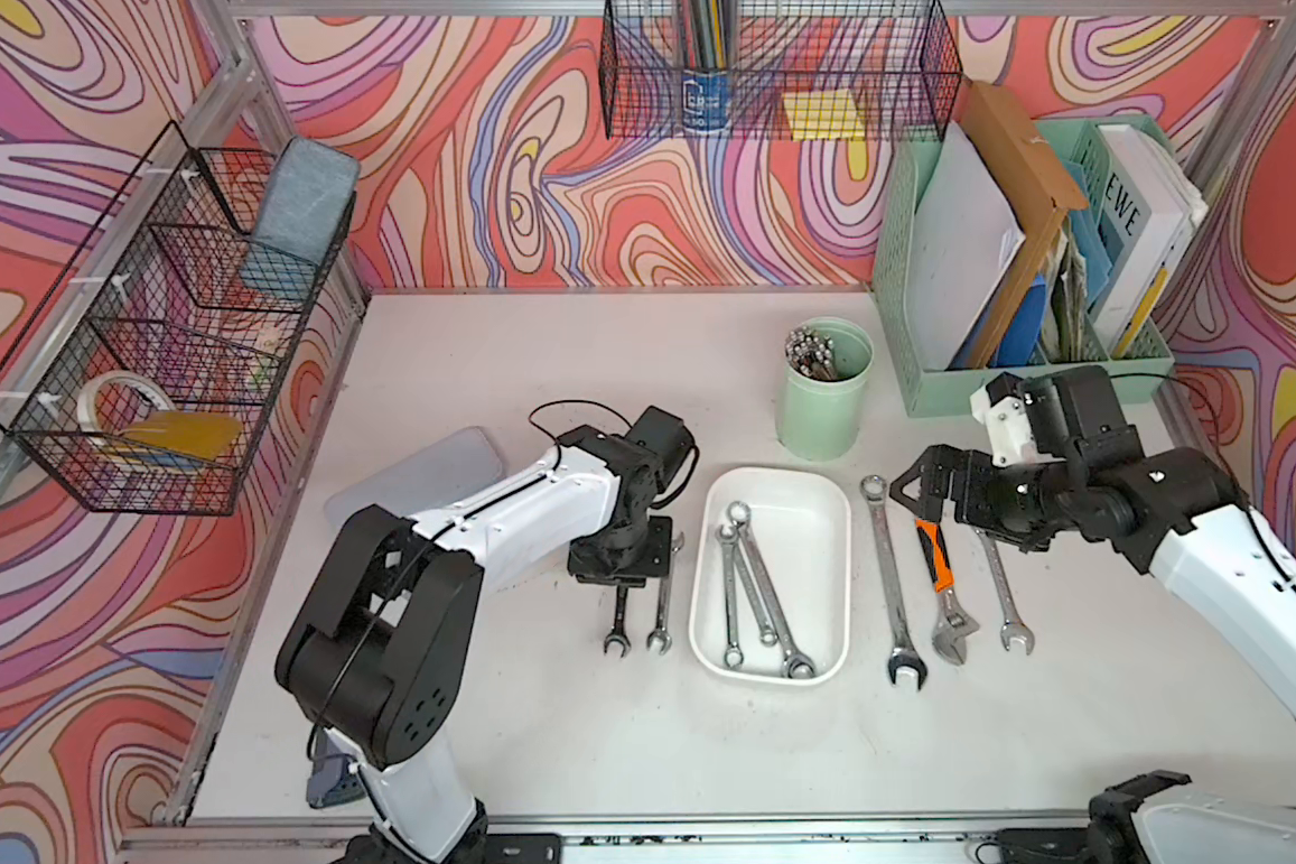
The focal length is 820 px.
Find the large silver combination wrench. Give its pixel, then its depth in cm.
(904, 659), 87.5 cm
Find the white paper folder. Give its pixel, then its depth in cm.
(968, 212), 97.4 cm
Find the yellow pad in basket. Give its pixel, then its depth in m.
(199, 434), 0.685 m
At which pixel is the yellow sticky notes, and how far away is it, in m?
(838, 114), 0.931 m
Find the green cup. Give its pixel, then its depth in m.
(820, 416), 0.984 m
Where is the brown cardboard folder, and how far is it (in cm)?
(1037, 192), 85.9 cm
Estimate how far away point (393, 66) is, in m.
0.989
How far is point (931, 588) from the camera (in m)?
0.930
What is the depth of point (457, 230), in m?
1.183
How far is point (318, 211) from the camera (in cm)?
82.8
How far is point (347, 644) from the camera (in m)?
0.487
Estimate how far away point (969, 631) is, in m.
0.900
